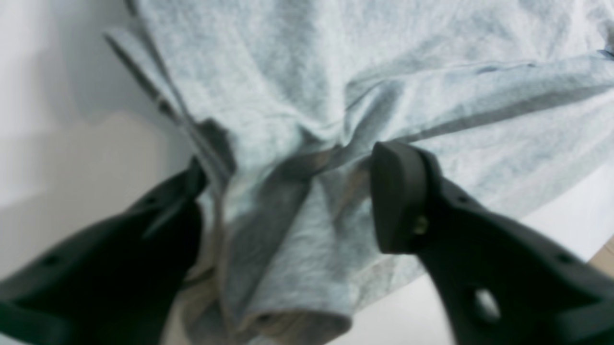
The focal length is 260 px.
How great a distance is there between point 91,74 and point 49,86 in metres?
0.013

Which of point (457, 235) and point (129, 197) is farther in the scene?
point (129, 197)

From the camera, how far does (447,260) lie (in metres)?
0.075

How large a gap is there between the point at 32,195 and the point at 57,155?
0.052ft

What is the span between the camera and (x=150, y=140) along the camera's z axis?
0.321ft

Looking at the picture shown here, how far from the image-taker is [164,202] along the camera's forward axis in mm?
75

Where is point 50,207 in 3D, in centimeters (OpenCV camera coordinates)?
(-9.3, 1.2, 9.1)

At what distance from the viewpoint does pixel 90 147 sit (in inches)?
3.64

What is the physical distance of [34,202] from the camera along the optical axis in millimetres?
89

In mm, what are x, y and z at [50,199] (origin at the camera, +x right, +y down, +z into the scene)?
(-93, 9, 91)

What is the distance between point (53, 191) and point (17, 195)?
0.033ft

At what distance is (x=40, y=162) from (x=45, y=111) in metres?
0.017

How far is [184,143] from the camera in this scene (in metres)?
0.093

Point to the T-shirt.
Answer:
(307, 120)

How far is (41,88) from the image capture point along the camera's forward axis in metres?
0.085

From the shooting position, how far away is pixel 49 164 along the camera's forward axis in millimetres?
89
